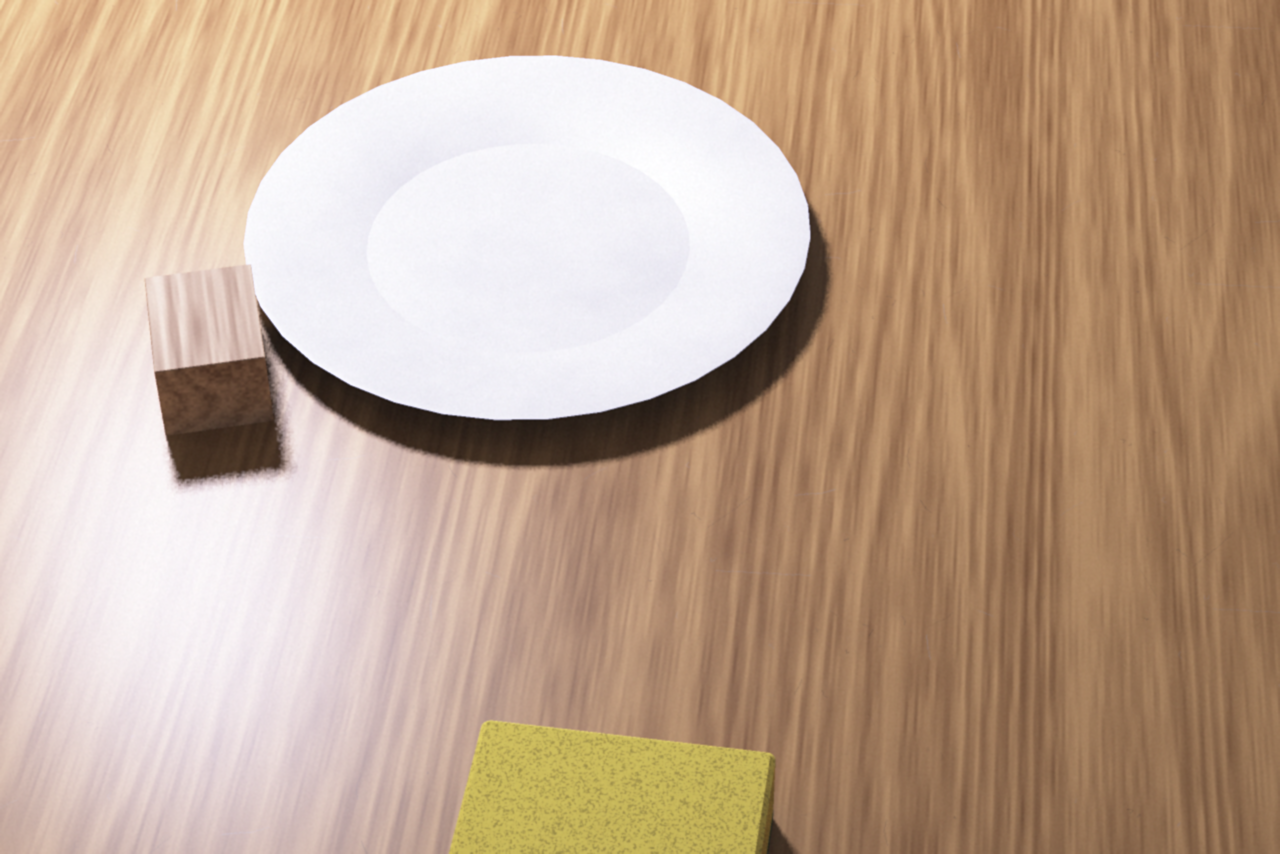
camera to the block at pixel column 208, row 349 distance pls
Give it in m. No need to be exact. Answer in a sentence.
It's about 1.1 m away.

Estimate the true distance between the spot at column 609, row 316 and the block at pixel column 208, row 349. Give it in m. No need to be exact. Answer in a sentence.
The distance is about 0.2 m.

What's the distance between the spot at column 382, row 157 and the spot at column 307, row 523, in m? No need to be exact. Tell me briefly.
Just about 0.2 m.

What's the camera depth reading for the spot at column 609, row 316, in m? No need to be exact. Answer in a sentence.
I'd estimate 1.2 m.

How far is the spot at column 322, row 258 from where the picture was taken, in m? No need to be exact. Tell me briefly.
Roughly 1.2 m.

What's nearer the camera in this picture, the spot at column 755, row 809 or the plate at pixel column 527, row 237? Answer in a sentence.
That's the spot at column 755, row 809.

